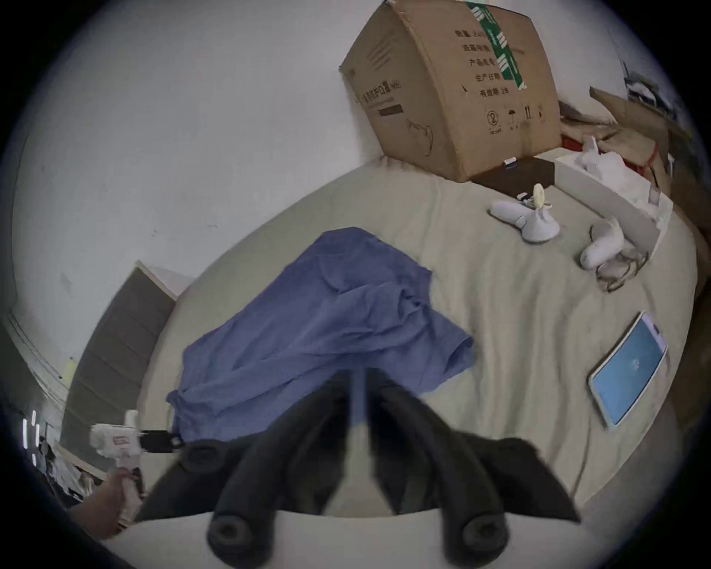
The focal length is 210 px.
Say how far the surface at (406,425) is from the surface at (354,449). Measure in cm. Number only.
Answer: 18.4
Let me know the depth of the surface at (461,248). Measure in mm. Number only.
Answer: 313
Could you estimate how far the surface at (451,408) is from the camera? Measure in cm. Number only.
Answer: 17.9
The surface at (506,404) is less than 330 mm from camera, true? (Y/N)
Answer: Y.
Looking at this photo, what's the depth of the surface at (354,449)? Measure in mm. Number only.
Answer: 187
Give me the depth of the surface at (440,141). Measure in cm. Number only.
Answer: 42.3
